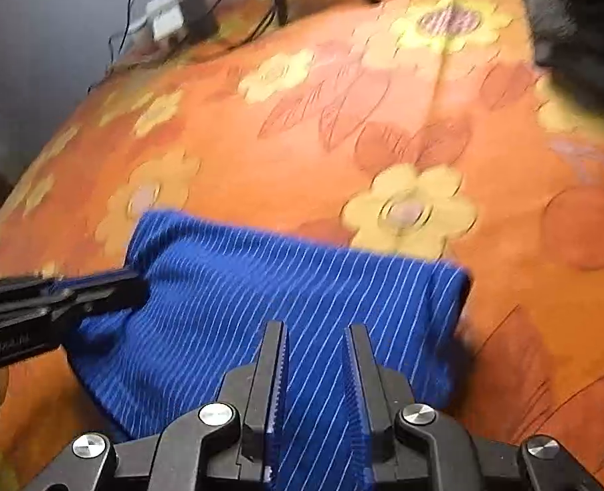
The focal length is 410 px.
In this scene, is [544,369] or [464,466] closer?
[464,466]

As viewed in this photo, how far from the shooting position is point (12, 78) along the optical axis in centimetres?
95.0

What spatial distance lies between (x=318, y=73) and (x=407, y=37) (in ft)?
0.258

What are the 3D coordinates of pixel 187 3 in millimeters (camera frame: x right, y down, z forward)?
(-159, -331, 482)

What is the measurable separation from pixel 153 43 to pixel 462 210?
559mm

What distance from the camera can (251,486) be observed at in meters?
0.066

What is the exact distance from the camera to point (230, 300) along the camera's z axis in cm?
17.9

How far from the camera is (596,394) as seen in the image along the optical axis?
0.116 m

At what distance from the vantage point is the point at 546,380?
0.129m

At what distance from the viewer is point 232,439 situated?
7.6cm

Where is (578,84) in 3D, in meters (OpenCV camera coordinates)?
(0.169, -0.097, 0.197)

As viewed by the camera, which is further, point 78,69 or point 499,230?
point 78,69

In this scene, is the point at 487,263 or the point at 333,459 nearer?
the point at 333,459

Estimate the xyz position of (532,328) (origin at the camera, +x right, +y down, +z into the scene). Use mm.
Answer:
(90, 33, 142)

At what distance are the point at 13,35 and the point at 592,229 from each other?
3.925ft

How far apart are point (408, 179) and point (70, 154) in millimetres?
452

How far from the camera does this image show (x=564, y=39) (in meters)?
0.166

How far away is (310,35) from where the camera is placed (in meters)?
0.360

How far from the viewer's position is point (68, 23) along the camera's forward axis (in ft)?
2.252

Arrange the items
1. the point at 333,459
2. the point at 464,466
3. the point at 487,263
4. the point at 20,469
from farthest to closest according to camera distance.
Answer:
the point at 20,469 → the point at 487,263 → the point at 333,459 → the point at 464,466

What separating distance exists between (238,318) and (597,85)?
0.215 metres

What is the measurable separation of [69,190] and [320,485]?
0.407 m

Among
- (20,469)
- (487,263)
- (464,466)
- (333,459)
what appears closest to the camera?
(464,466)
